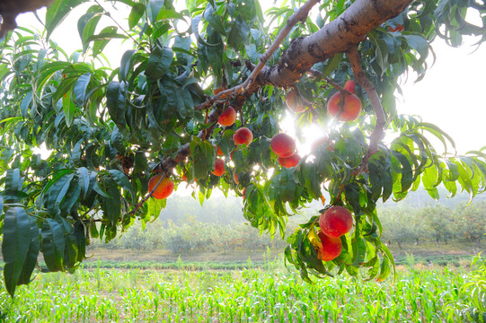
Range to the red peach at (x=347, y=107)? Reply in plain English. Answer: Approximately 827 millimetres.
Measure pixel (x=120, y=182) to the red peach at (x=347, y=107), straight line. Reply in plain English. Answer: 567 millimetres
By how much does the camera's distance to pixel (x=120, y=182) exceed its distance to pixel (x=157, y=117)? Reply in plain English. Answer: Close to 126 millimetres.
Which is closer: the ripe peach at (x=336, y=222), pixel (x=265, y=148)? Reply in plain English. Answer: The ripe peach at (x=336, y=222) is closer.
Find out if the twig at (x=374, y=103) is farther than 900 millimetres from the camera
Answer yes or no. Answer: No.
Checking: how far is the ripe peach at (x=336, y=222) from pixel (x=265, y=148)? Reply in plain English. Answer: Best guess: 352 millimetres.
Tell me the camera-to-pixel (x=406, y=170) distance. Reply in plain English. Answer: 737 millimetres.
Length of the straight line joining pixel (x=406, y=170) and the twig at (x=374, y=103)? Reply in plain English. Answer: They're about 166 millimetres apart.
